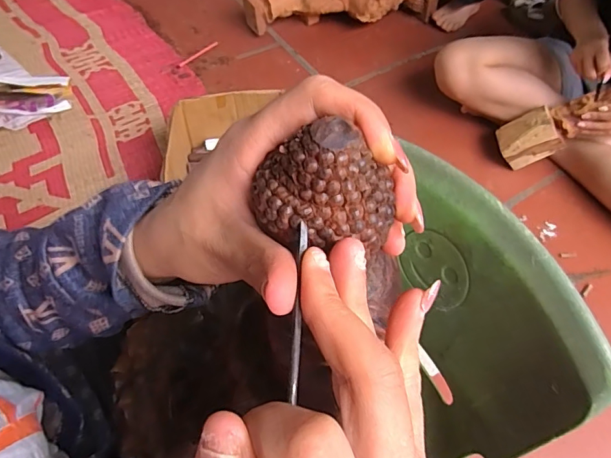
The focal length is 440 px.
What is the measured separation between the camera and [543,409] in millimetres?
294

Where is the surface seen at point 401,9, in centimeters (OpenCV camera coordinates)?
(27.8, -63.3, 126.5)

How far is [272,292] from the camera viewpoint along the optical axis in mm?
139

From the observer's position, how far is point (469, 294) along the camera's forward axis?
34.2 cm

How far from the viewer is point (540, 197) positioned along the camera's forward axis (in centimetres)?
92.6

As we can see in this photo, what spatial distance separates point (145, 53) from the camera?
3.828ft

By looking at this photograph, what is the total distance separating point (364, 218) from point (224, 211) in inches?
2.35

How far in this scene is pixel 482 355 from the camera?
0.344 m

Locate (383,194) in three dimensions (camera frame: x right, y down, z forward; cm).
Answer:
(3.0, -1.3, 16.6)

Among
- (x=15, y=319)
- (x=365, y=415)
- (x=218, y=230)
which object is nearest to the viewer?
(x=365, y=415)

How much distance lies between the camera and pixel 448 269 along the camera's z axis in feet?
1.154

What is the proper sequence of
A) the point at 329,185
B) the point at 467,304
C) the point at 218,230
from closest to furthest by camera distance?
the point at 329,185
the point at 218,230
the point at 467,304

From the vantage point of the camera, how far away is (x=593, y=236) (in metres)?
0.881

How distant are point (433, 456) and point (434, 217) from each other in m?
0.244

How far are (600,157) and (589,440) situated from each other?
1.807ft

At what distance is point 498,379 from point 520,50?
84.5 centimetres

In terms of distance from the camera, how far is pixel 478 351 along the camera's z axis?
34.7cm

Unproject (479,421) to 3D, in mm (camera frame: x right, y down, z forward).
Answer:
(147, 163, 365)

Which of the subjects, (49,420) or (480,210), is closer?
(480,210)

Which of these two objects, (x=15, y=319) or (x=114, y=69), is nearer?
(x=15, y=319)

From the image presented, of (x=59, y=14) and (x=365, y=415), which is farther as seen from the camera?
(x=59, y=14)

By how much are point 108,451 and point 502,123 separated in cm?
95.1

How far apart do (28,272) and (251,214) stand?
17.7 cm
